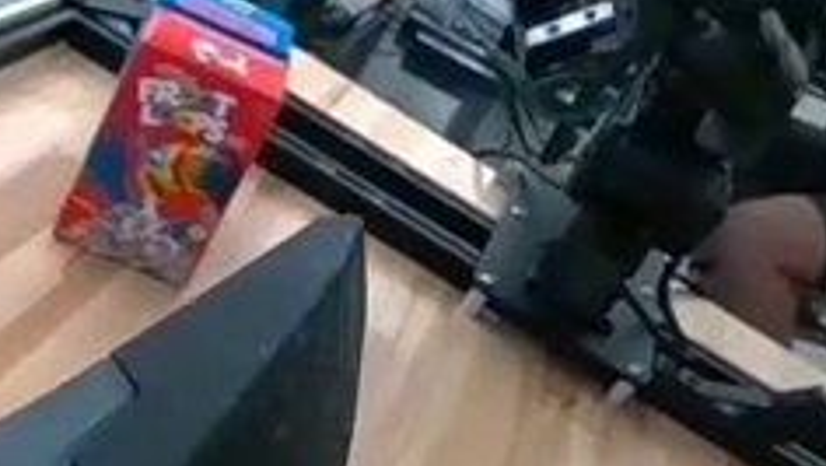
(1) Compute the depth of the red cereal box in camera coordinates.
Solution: ~0.540 m.
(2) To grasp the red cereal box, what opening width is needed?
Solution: ~0.069 m.
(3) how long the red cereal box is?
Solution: ~0.127 m.
